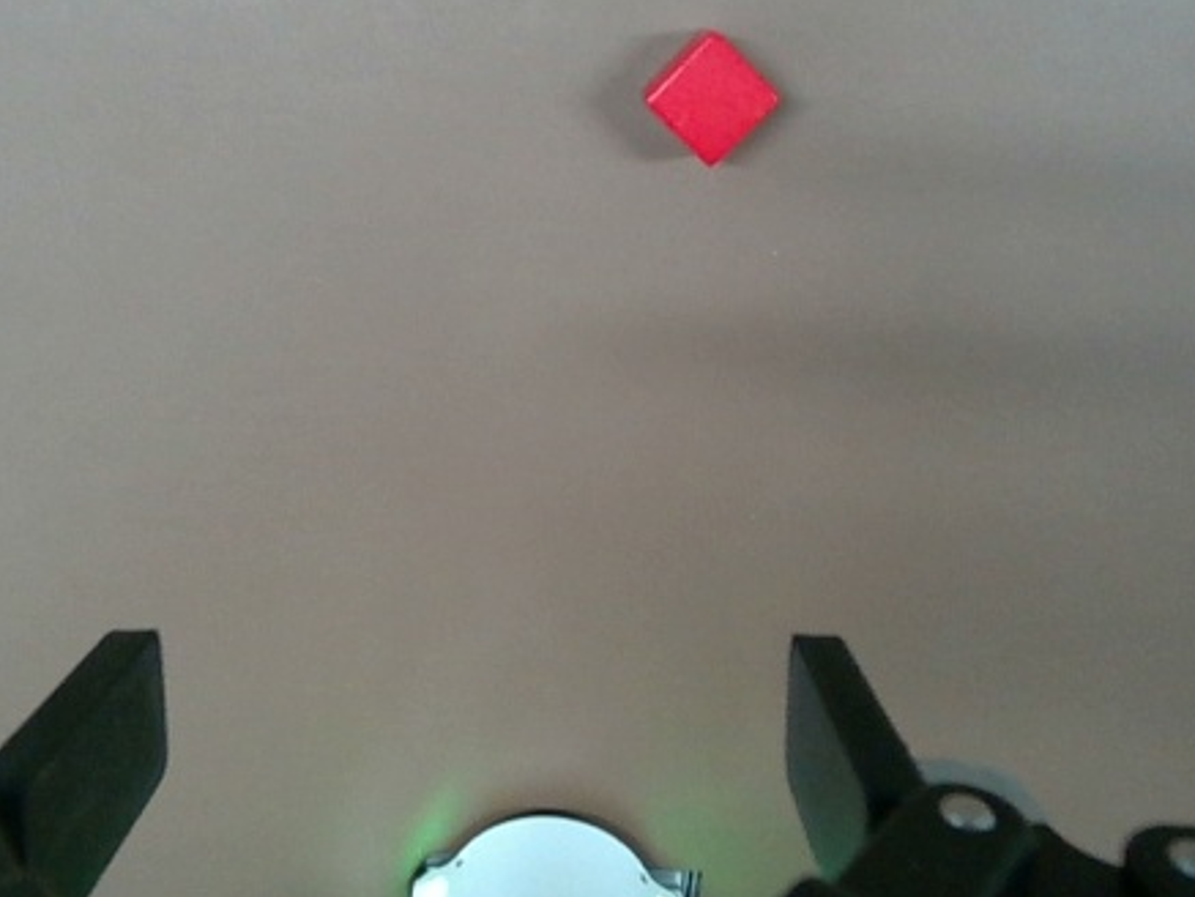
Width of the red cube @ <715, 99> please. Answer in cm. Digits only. 5.2
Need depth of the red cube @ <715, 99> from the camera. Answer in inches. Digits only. 20.9
